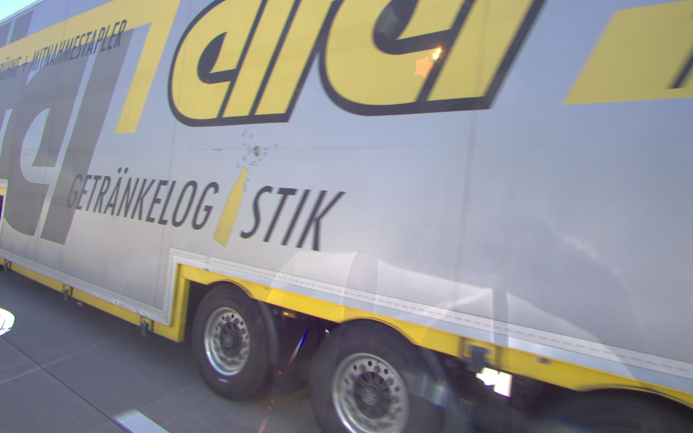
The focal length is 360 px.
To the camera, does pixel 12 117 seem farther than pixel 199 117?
Yes

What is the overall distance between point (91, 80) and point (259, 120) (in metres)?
2.81

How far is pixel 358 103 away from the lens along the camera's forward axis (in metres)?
2.22

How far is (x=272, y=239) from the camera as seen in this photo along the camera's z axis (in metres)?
2.60

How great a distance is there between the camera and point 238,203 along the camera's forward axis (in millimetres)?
2754

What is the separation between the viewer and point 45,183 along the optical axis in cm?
453

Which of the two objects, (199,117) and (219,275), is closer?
(219,275)

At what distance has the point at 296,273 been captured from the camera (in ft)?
7.98

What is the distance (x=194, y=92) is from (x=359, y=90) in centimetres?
171

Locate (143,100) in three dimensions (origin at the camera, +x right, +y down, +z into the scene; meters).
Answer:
(-2.02, -1.20, 3.52)

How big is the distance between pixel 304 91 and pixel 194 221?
1.45m

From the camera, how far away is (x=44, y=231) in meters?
4.47

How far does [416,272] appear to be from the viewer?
79.0 inches

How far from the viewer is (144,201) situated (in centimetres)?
342

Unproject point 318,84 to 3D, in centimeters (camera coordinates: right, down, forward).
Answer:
(-21, -94, 246)

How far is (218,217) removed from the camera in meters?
2.86

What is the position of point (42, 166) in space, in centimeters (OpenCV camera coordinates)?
(-399, -75, 464)

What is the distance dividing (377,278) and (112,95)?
3650mm

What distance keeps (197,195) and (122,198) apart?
4.05 feet

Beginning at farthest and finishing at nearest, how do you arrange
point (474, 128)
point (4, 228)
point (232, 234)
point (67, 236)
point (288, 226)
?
1. point (4, 228)
2. point (67, 236)
3. point (232, 234)
4. point (288, 226)
5. point (474, 128)

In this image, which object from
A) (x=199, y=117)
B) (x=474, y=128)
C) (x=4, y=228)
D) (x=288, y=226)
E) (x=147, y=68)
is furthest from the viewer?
(x=4, y=228)

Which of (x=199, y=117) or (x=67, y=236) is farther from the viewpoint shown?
(x=67, y=236)

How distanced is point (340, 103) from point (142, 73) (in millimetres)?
2470
